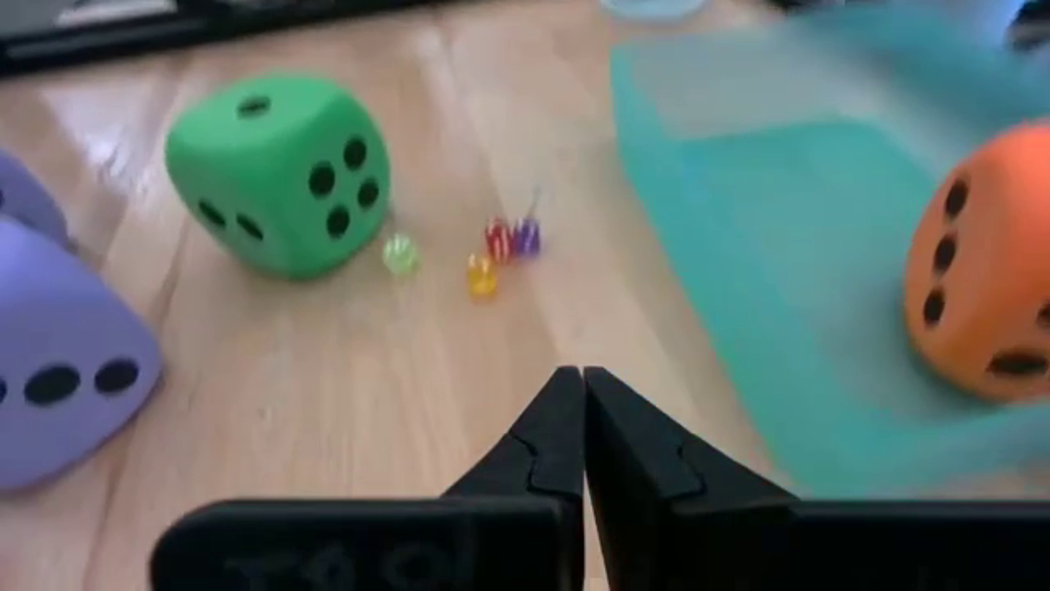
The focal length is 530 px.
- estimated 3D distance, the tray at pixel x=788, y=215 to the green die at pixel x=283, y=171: 10.4 inches
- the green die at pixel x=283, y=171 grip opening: 4.1 inches
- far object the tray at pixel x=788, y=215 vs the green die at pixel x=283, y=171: the tray
